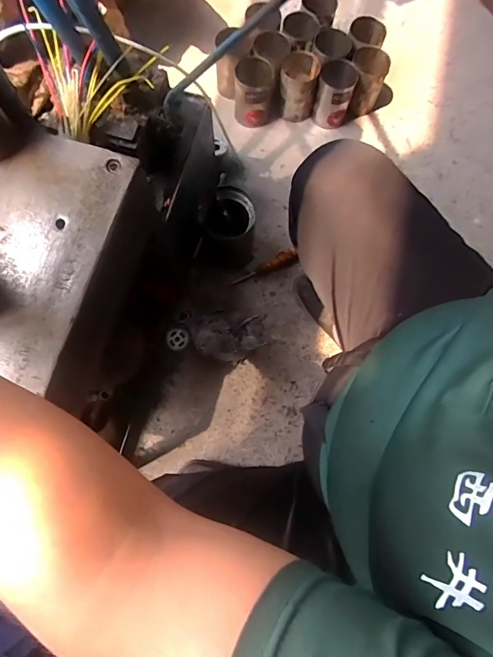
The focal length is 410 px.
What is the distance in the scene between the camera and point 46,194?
517mm

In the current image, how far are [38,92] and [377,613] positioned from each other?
0.820 m

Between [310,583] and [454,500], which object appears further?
[454,500]

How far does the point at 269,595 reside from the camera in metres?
0.198

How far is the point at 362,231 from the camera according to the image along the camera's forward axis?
505 mm

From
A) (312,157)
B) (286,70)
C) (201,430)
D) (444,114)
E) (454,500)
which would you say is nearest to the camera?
(454,500)

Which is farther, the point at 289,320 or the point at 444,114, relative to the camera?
the point at 444,114

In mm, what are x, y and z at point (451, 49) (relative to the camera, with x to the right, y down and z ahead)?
(541, -737, 1087)

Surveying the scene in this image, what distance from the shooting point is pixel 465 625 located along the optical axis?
0.190 m

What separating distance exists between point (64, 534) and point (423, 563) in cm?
19.7

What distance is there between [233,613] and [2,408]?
17.2 centimetres

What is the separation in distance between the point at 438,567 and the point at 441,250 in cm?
40.8

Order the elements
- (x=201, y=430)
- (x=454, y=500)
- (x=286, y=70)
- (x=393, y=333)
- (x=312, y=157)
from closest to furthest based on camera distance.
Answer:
(x=454, y=500), (x=393, y=333), (x=312, y=157), (x=201, y=430), (x=286, y=70)

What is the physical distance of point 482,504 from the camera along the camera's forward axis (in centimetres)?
21.6

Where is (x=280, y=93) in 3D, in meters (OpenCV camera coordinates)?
(0.084, -0.576, 1.007)

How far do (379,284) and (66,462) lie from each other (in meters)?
0.399

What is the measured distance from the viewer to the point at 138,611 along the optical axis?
0.191 metres

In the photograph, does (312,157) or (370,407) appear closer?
(370,407)

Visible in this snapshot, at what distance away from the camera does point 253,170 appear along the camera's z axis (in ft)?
3.435

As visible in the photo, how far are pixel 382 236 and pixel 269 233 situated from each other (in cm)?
52.2

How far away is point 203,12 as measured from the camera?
1.185 m

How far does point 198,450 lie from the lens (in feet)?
2.836

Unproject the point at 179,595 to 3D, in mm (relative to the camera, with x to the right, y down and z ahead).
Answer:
(-32, 128, 197)
